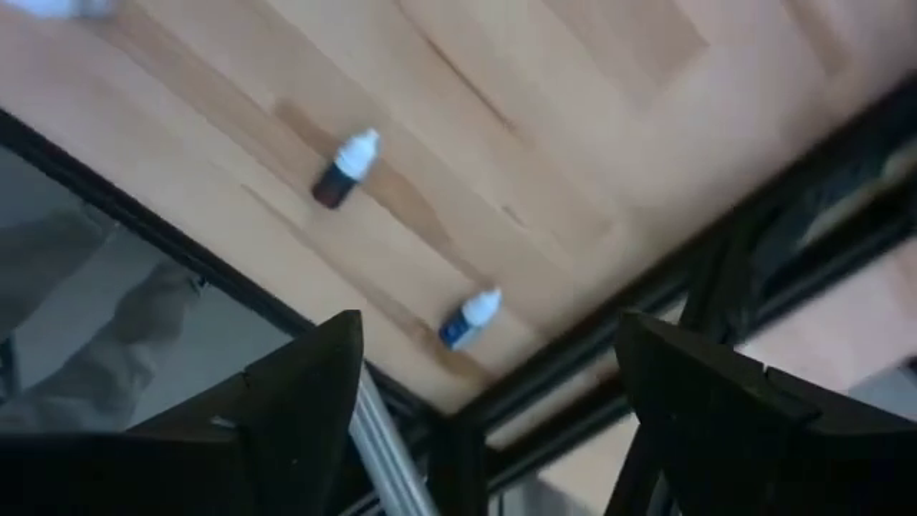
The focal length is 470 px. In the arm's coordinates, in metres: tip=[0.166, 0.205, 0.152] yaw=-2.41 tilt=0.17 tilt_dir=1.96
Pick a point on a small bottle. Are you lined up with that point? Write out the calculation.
Small bottle: pixel (354, 158)
Spot straight below the gripper: (494, 139)
Offset right in the image ≈ -0.072 m
Offset up in the image ≈ -0.005 m
Image right, in the arm's axes = (cos(yaw), sin(yaw)) = (cos(-2.41), sin(-2.41)) = (-0.744, -0.668)
Image up, in the arm's axes = (-sin(yaw), cos(yaw)) = (0.668, -0.744)
Move = offset right * image right + offset up * image up = -0.072 * (-0.744, -0.668) + (-0.005) * (0.668, -0.744) = (0.050, 0.052) m
New position = tip + move = (0.166, 0.205) + (0.050, 0.052) = (0.216, 0.257) m
Length of the move = sqrt(0.050^2 + 0.052^2) = 0.072 m
Lined up (within 0.02 m)? 0.072 >= 0.02, so no
